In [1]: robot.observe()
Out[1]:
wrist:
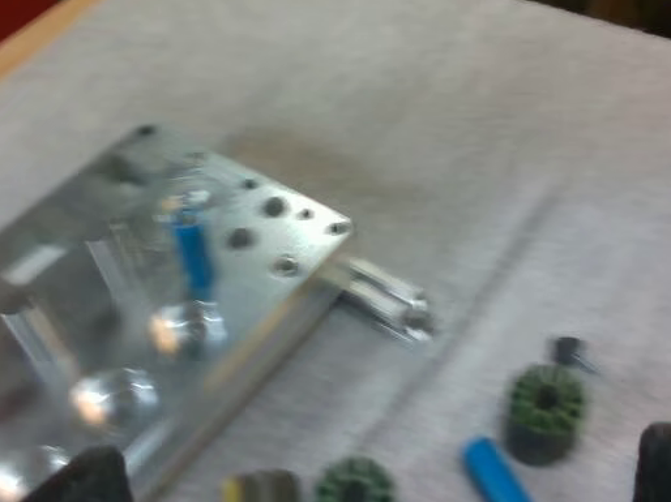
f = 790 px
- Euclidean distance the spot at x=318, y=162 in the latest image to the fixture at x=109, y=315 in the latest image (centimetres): 19.9
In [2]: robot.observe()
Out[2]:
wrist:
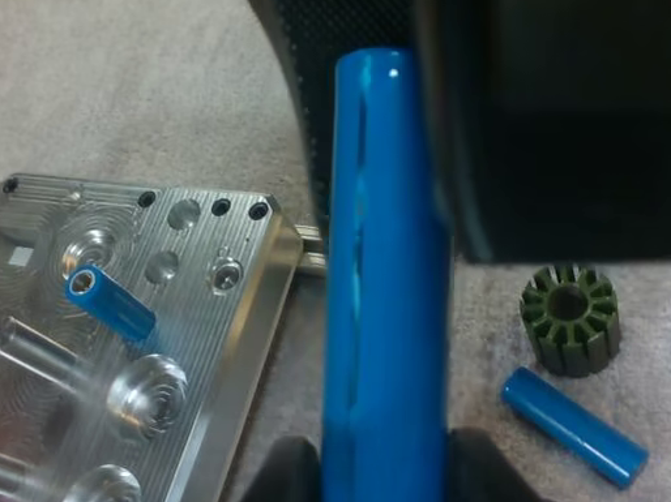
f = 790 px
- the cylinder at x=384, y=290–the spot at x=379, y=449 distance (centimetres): 1.6
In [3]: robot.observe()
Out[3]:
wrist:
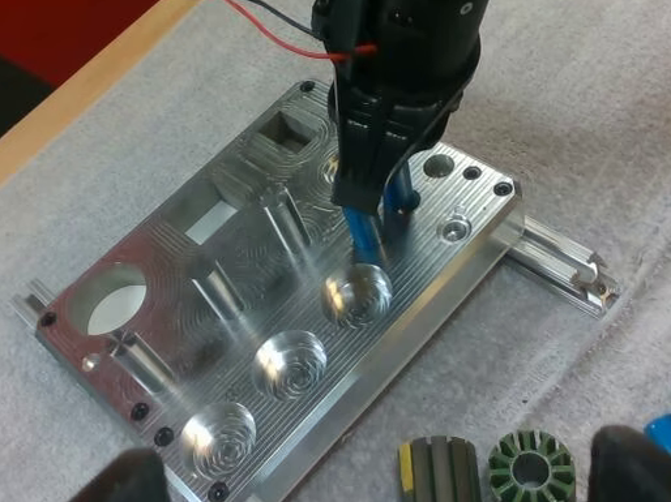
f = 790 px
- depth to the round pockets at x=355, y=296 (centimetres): 41.4
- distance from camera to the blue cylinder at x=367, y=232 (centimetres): 41.7
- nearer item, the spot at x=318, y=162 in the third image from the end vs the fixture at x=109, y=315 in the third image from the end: fixture at x=109, y=315 in the third image from the end
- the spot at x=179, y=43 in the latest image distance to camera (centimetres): 66.2
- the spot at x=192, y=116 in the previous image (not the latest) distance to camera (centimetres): 50.1
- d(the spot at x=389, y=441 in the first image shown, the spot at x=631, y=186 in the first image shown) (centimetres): 24.1
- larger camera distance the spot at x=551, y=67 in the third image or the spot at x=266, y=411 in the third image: spot at x=551, y=67 in the third image
